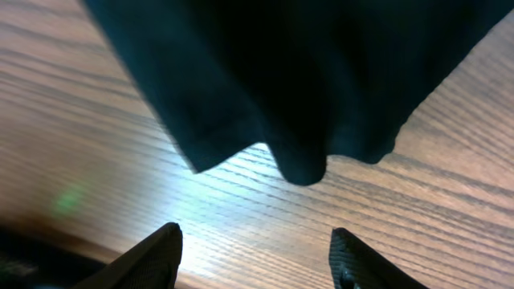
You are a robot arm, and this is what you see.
Q1. Along the gripper's pointing direction, how far is the fingertip plane from the black garment @ (303, 75) (cm)? Roughly is fine.
A1. 3

Q2. Operator check: the black garment @ (303, 75) left or right of TCP?
A2. right

